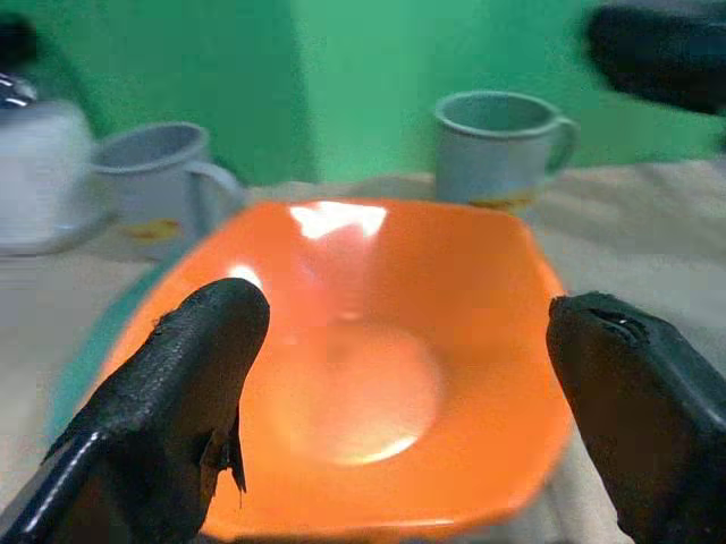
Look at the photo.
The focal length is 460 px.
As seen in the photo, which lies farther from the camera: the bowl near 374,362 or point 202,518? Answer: bowl near 374,362
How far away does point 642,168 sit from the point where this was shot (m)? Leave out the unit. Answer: 0.408
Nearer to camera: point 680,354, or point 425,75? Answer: point 680,354
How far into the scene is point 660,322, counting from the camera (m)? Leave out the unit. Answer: 0.076
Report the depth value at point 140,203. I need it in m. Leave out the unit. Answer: 0.316
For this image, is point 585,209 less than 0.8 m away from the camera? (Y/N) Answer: Y
